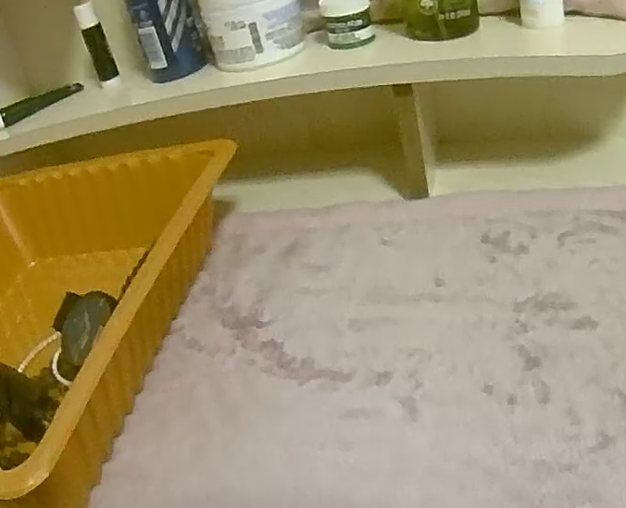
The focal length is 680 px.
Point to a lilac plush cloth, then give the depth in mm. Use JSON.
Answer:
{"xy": [494, 363], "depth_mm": 313}

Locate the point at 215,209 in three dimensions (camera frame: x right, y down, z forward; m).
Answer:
(-0.069, -0.033, 0.491)

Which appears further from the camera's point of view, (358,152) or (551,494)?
(358,152)

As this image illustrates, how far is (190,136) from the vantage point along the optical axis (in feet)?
1.763

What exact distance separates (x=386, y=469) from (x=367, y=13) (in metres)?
0.286

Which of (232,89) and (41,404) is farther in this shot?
(232,89)

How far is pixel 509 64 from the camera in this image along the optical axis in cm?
37.5

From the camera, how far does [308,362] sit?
34.1 centimetres

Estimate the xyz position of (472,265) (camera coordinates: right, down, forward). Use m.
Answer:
(0.088, 0.005, 0.376)

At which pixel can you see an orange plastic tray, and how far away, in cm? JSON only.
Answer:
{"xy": [169, 242], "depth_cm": 34.9}

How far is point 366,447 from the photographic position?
0.289m

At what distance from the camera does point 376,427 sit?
29.7cm

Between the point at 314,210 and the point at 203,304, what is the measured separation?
0.103 metres

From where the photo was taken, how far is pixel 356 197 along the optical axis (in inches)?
18.67

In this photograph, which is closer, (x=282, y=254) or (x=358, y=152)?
(x=282, y=254)

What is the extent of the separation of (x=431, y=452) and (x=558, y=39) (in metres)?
0.258

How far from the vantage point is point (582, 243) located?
37.1cm

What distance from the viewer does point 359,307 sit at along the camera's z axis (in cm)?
36.6

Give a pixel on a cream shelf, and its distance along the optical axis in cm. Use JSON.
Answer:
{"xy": [336, 76], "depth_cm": 40.5}

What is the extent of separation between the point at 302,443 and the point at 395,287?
112mm
